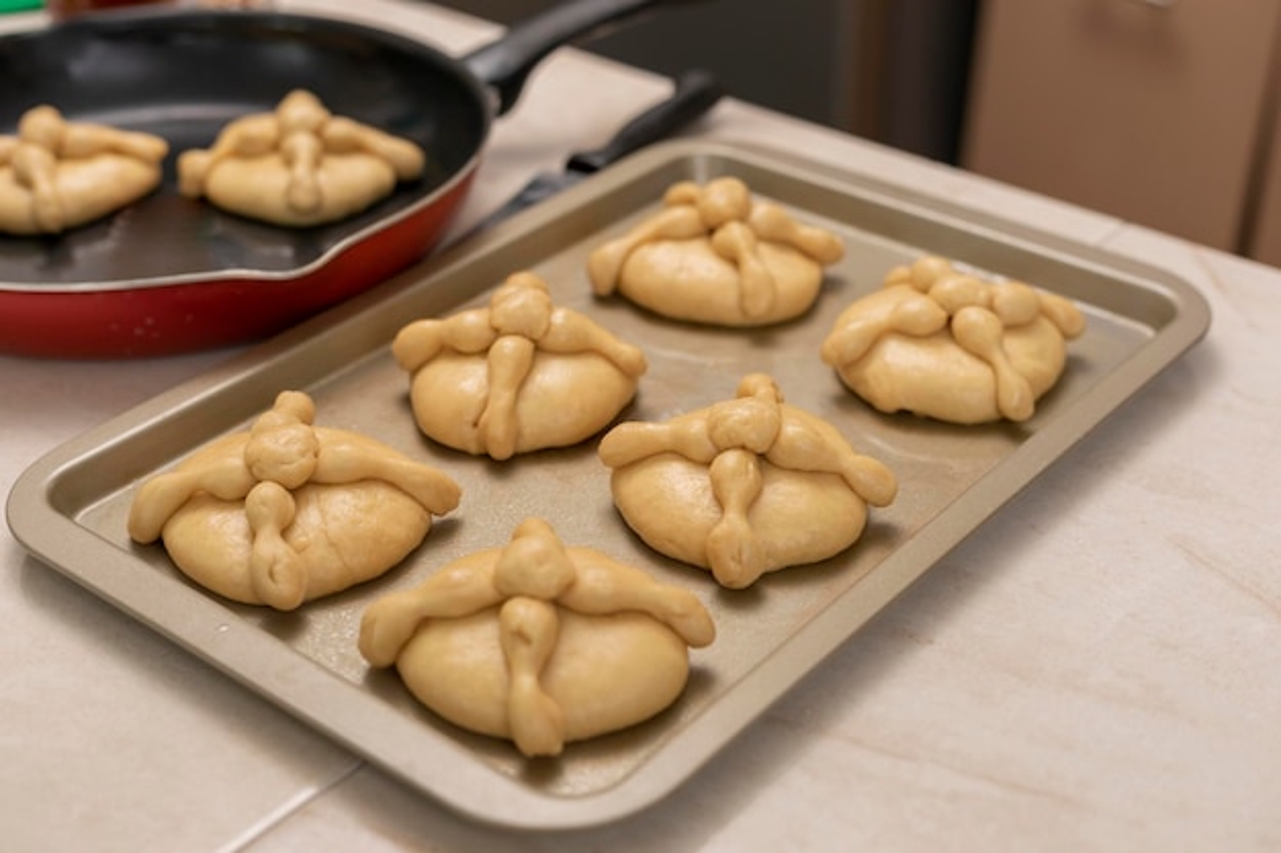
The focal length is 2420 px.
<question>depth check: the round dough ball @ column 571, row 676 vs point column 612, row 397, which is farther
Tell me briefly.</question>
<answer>Point column 612, row 397 is deeper.</answer>
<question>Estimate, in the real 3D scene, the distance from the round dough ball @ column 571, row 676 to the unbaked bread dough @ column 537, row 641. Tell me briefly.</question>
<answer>It comes to 1.6 centimetres.</answer>
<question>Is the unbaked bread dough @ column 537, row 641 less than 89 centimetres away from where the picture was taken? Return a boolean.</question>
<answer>true</answer>
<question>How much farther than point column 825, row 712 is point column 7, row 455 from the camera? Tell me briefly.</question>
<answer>About 12.7 centimetres.</answer>
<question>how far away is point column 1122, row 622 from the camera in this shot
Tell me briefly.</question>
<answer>Roughly 76.4 centimetres.</answer>
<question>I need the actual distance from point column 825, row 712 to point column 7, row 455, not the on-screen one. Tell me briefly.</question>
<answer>31.6 centimetres or so.</answer>
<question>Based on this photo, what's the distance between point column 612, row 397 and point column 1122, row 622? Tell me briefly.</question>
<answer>Roughly 20.0 centimetres.</answer>
